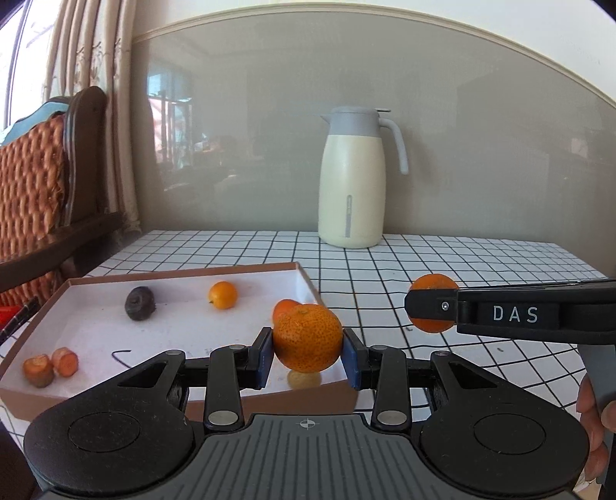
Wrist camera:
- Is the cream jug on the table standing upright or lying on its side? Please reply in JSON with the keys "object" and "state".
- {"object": "cream jug", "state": "upright"}
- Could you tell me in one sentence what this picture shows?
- Two black grippers, one of them marked DAS, are at a table with a checked covering, where a shallow white-lined box of assorted fruit and a cream jug with a grey top stand near a padded chair.
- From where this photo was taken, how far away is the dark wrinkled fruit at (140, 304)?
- The camera is 29.8 centimetres from the dark wrinkled fruit at (140, 304).
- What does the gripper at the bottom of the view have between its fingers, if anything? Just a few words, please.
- A round orange fruit
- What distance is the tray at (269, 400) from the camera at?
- The tray at (269, 400) sits about 17.1 centimetres away.
